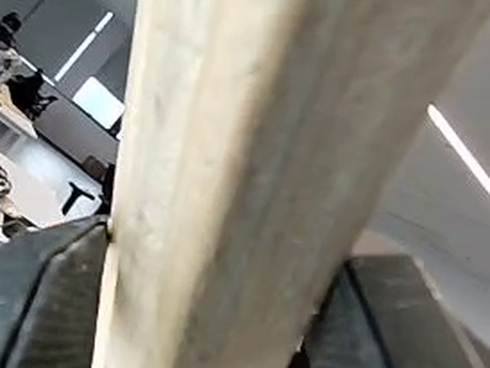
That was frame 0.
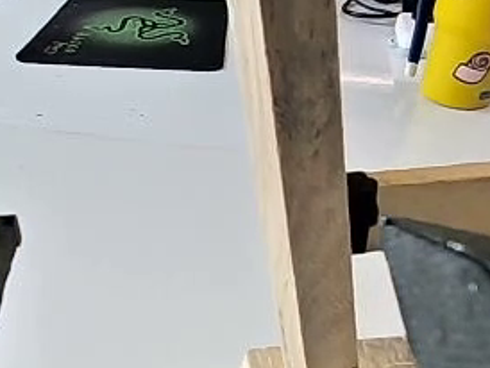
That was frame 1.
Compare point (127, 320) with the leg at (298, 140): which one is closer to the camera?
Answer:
The leg at (298, 140)
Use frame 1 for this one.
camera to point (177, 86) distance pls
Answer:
Approximately 0.579 m
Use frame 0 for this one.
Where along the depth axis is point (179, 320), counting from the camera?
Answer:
Approximately 0.075 m
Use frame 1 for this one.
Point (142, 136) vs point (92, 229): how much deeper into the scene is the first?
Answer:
Approximately 0.116 m
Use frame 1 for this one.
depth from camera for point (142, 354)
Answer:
Approximately 0.283 m
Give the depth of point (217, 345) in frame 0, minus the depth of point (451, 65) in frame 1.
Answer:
-0.468 m
